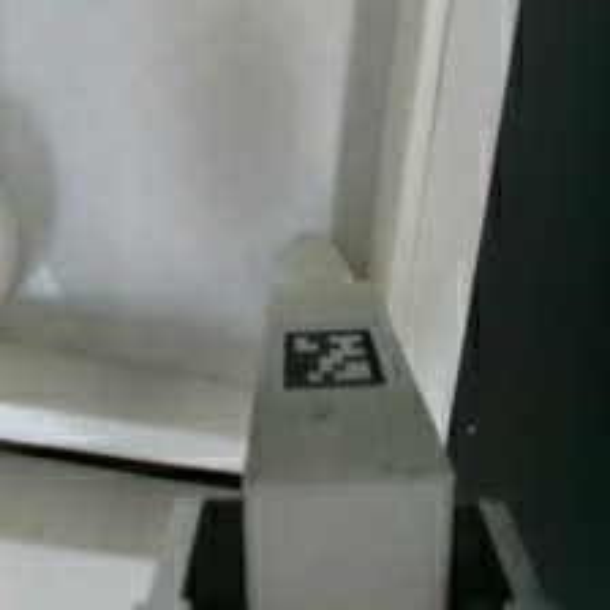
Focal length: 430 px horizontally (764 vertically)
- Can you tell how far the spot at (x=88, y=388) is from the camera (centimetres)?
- About 13.6 cm
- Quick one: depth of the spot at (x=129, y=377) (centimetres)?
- About 14.5 cm
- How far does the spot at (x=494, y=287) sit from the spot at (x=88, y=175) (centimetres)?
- About 15.0 cm
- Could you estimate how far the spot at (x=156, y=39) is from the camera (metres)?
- About 0.136 m
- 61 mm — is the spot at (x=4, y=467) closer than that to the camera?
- Nope
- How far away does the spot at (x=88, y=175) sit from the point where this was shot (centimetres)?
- About 13.9 cm
